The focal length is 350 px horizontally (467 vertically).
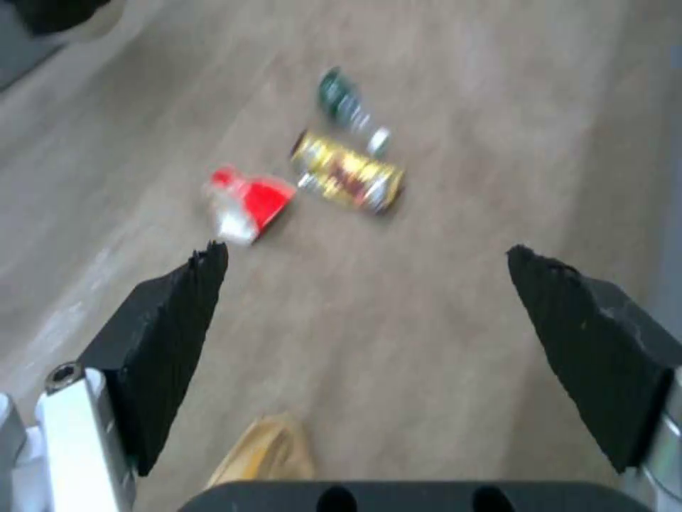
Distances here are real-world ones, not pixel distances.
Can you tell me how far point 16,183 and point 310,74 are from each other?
1.949ft

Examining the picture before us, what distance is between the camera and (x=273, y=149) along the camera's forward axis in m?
0.655

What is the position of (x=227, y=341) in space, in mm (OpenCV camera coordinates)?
(-167, 93, 505)

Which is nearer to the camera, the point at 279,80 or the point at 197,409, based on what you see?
the point at 197,409

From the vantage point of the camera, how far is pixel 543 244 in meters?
0.537

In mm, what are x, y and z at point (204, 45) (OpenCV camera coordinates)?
(-320, -371, 798)

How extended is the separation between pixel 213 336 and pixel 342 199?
10.42 inches

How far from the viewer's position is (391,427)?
446mm

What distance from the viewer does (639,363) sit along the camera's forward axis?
0.073 m

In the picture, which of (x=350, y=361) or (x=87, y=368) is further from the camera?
(x=350, y=361)

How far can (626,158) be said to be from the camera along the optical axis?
59.5cm

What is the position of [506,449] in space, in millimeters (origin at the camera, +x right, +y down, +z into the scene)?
(207, 181, 429)

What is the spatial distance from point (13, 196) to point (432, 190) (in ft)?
2.542

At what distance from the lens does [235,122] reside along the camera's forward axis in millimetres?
690

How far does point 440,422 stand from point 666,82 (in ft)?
2.241

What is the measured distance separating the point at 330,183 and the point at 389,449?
33.3 cm

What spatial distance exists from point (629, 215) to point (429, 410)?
1.360 ft

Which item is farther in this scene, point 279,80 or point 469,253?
point 279,80

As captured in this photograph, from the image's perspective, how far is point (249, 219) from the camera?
0.542 metres

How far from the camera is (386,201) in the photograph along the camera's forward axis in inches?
22.34

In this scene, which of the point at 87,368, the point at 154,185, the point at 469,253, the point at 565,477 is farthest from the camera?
the point at 154,185

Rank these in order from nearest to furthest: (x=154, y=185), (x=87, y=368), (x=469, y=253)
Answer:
(x=87, y=368) < (x=469, y=253) < (x=154, y=185)

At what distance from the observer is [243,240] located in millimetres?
567
